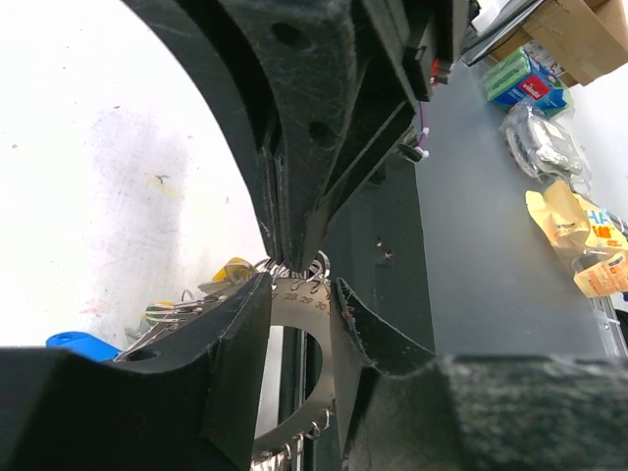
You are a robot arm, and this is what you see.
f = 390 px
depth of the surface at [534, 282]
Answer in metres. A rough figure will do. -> 0.51 m
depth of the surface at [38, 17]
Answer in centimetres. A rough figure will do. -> 27 cm
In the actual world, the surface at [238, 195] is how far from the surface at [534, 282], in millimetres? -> 421 mm
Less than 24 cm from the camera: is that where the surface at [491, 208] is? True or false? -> false
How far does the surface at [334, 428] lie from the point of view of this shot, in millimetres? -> 276 mm
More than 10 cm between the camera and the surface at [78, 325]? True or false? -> true
